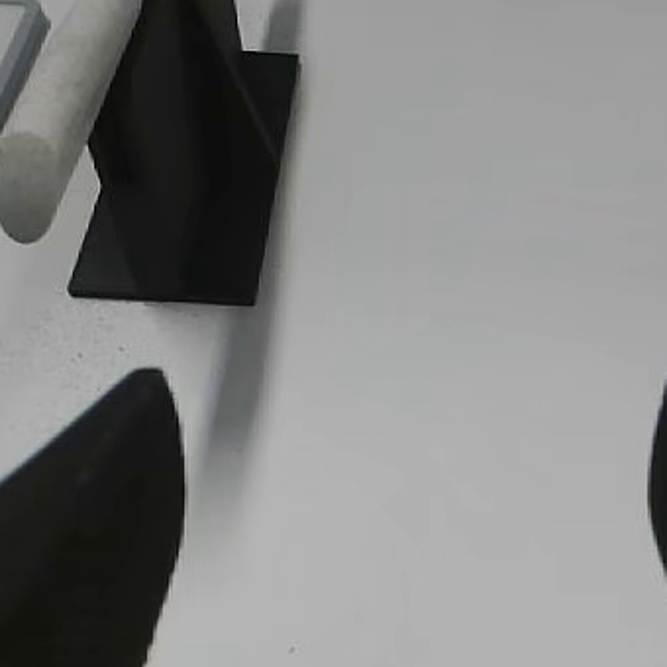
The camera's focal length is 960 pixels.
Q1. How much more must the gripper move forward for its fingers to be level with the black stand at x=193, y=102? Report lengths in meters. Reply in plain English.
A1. Depth-wise, along the approach, the black stand at x=193, y=102 lies in front of the fingers by 0.287 m.

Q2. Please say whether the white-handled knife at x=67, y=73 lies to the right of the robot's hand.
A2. no

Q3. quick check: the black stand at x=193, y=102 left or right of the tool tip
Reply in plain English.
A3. Measured against the claw, the black stand at x=193, y=102 lies left.

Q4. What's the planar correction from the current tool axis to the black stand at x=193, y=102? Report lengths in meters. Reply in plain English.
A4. Aligning the claw with the black stand at x=193, y=102 in the gripper frame takes 0.090 m left and 0.038 m down.

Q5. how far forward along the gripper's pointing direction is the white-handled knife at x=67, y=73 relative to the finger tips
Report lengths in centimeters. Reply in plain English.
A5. The approach depth from the fingertips to the white-handled knife at x=67, y=73 is about 18.0 cm.

